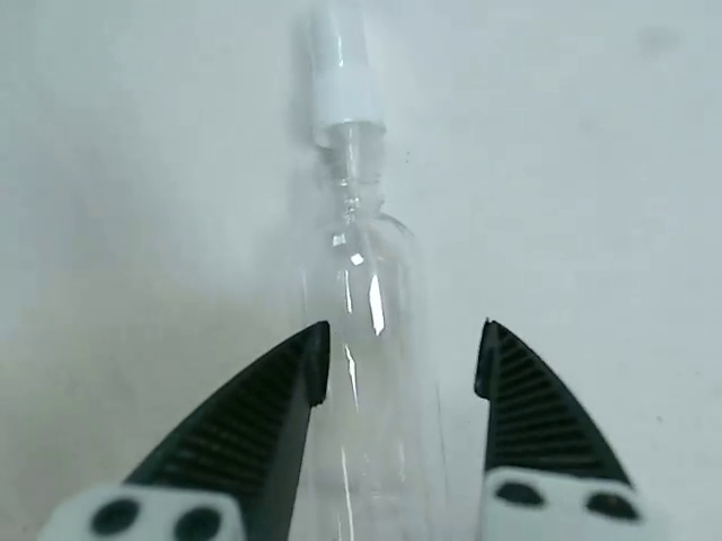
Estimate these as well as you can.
The point at (546, 253) is at a depth of 0.17 metres.
Straight-line distance, the point at (195, 33) to the point at (339, 52): 0.05 metres.
Along the camera's viewing axis, the point at (86, 262) is 0.19 metres out.
From the lens, the point at (637, 338) is about 0.16 metres away.
